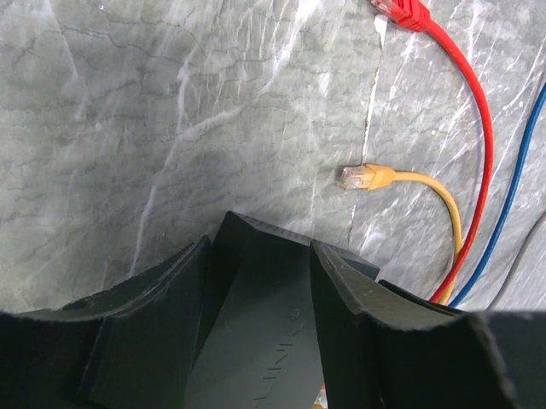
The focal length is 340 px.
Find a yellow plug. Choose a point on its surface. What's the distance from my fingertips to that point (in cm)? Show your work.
Where the fingertips would meet: at (258, 246), depth ≈ 14.9 cm
Yellow plug: at (368, 176), depth ≈ 18.7 cm
Forward = object depth - fingertip depth = 18.7 - 14.9 = 3.8 cm
Right of the fingertips ≈ 6.0 cm
Down from the fingertips ≈ -3.4 cm
Total distance = sqrt(forward^2 + right^2 + down^2) = sqrt(3.8^2 + 6.0^2 + (-3.4)^2) = 7.9 cm
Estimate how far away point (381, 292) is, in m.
0.087
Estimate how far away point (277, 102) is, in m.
0.151
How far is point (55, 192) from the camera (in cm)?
11.3
